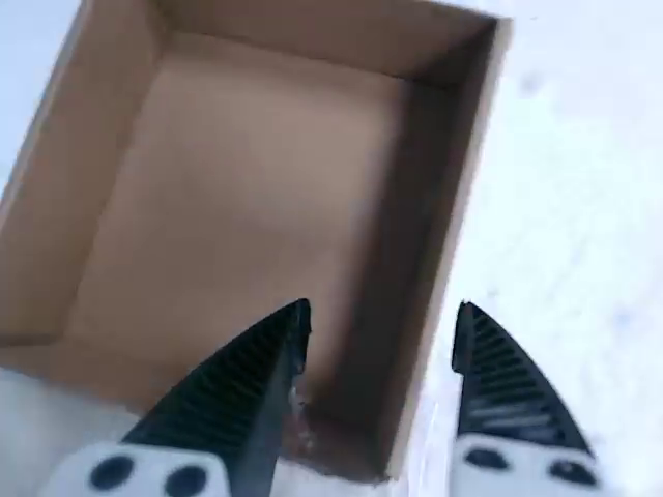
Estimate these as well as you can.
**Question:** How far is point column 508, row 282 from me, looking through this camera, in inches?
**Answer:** 8.7 in

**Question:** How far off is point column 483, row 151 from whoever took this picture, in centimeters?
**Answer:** 23.5 cm

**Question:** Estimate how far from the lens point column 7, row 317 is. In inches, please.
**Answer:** 7.3 in

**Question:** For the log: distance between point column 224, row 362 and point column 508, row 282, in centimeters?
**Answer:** 15.8 cm

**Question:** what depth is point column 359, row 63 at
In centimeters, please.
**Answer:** 23.0 cm

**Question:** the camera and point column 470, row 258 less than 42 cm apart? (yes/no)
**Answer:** yes

